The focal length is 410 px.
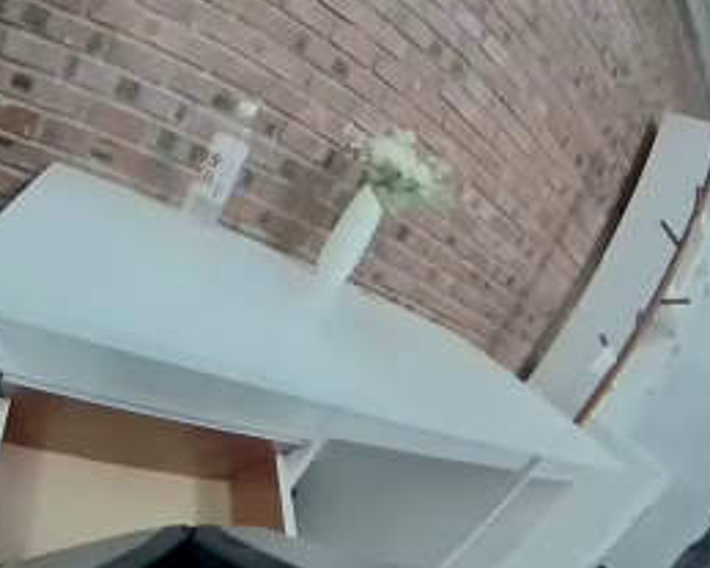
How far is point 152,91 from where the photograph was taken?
0.642m

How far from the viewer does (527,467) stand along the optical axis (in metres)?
0.718

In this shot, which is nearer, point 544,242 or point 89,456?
point 89,456

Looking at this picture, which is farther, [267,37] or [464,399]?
[267,37]

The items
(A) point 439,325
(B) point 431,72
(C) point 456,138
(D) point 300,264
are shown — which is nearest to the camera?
(D) point 300,264

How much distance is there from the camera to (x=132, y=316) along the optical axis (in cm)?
22.5

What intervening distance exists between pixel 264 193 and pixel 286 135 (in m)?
0.124

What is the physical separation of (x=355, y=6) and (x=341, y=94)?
18.2cm

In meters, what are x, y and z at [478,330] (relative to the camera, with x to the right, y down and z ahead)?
(0.415, 0.149, 1.467)

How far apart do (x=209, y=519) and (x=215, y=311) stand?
0.252 m

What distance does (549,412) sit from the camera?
0.939 meters

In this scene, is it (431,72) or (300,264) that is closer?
(300,264)

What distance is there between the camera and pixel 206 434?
1.112 ft

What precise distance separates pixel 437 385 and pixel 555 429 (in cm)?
40.4

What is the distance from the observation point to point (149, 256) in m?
0.360

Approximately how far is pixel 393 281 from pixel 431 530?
607 mm

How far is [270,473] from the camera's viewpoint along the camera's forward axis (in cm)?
39.9

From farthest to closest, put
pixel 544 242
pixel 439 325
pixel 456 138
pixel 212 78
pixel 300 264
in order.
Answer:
pixel 544 242 → pixel 439 325 → pixel 456 138 → pixel 300 264 → pixel 212 78

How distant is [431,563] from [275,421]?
0.646 metres

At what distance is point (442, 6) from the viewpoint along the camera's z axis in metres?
0.926

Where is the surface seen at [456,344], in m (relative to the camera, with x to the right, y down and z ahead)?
(0.254, 0.145, 1.085)

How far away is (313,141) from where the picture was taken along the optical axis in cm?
86.3

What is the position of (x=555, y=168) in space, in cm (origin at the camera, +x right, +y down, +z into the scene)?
(64.4, -36.0, 137.4)
